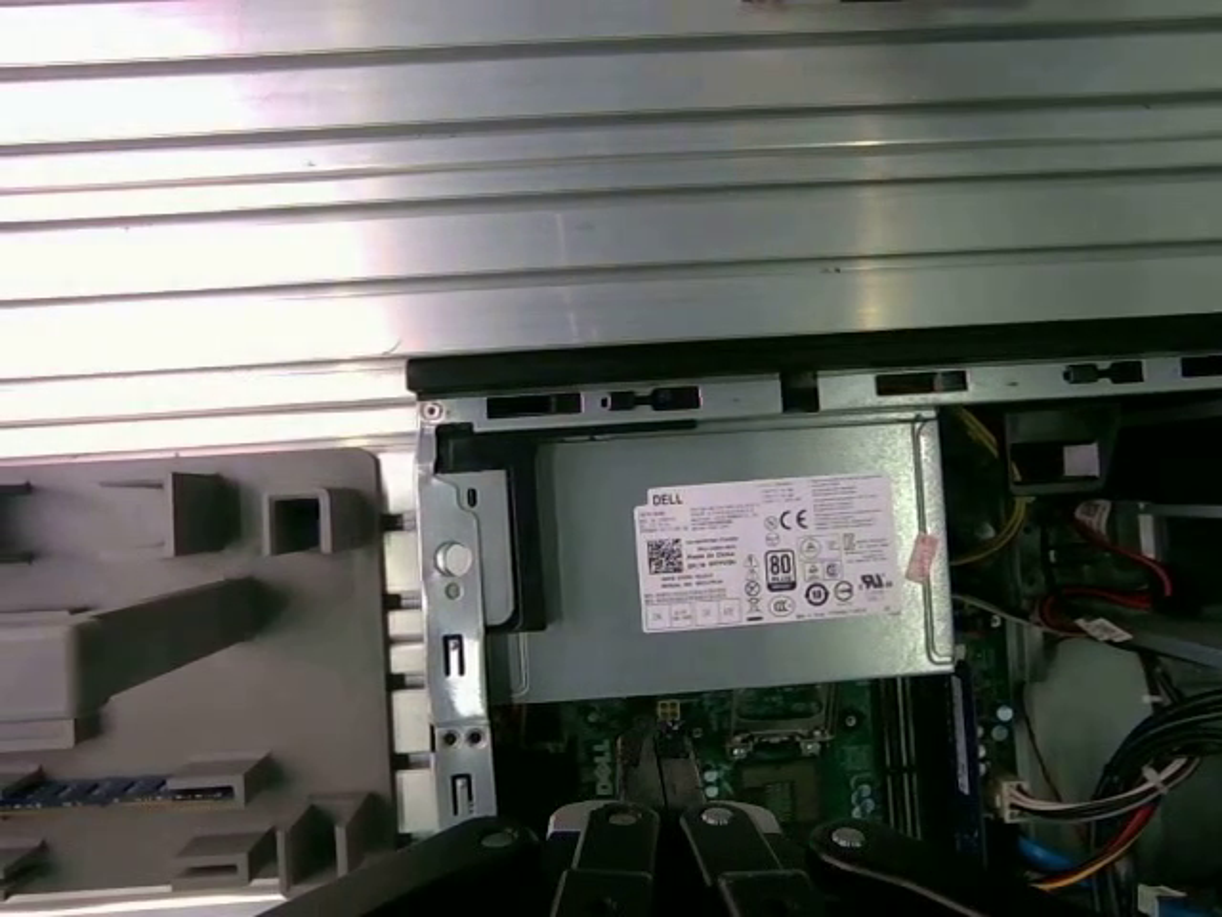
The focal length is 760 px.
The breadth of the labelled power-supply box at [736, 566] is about 78 millimeters.
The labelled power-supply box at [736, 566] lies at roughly 224 millimeters from the camera.
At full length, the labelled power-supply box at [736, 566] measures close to 111 millimeters.
